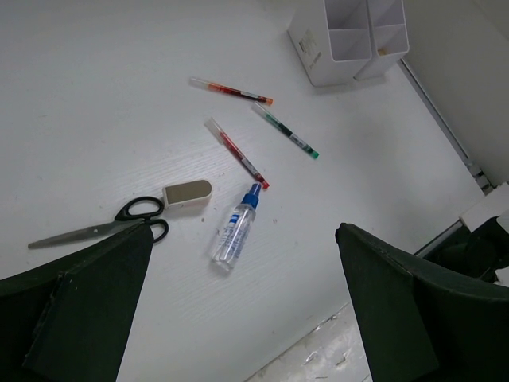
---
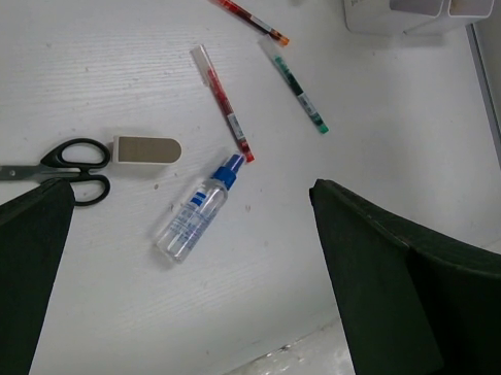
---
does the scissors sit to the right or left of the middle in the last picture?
Left
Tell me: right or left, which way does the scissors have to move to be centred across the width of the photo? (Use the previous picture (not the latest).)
Right
